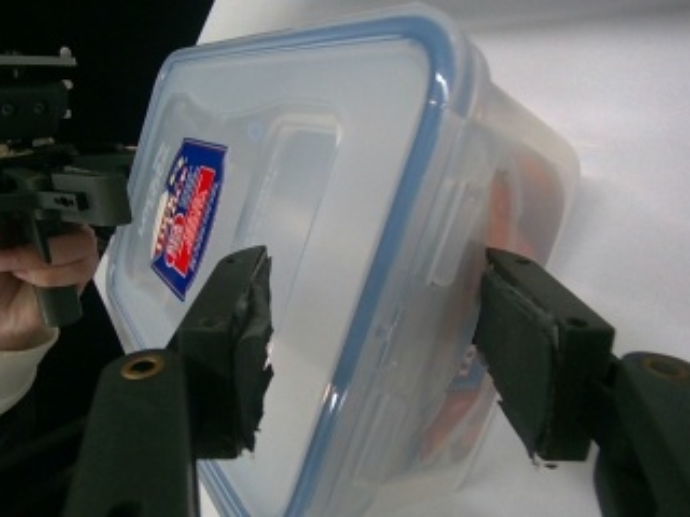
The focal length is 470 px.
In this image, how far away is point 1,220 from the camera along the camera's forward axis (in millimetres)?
219

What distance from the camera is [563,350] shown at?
0.222 ft

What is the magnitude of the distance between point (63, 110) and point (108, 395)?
28.7 centimetres

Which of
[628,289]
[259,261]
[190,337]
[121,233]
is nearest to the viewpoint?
[190,337]

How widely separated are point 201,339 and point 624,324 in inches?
4.36

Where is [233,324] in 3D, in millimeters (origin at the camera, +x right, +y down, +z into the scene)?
(-17, 10, 72)

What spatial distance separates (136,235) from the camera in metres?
0.220

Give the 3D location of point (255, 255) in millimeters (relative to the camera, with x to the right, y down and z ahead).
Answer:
(-18, -1, 94)

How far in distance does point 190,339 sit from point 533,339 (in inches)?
2.06

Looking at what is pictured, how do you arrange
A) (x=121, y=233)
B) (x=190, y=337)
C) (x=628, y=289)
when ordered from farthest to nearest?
(x=121, y=233) → (x=628, y=289) → (x=190, y=337)

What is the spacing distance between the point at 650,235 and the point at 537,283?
0.066 m

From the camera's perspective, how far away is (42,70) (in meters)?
0.274

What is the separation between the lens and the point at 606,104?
0.145 m

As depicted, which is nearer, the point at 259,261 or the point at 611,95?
the point at 259,261

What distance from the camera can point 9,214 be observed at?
0.220 meters

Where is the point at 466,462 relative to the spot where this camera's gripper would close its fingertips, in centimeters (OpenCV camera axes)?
(3.1, 5.5, 2.9)

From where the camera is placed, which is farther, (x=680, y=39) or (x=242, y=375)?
(x=680, y=39)

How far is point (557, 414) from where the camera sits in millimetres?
71

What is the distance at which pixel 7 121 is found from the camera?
0.256m

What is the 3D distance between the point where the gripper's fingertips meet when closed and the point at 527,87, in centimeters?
10.4

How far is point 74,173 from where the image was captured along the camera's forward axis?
213 mm

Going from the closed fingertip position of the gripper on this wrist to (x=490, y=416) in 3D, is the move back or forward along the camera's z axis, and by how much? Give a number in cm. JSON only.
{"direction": "forward", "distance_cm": 2.8}

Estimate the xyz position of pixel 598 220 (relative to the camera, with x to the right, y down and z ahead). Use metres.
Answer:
(0.073, -0.011, 0.137)

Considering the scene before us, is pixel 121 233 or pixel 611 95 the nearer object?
pixel 611 95

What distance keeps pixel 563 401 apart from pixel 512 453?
77mm

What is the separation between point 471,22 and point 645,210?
0.110 metres

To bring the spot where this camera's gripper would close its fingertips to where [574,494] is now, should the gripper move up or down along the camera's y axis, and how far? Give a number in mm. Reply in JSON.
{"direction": "down", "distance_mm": 55}
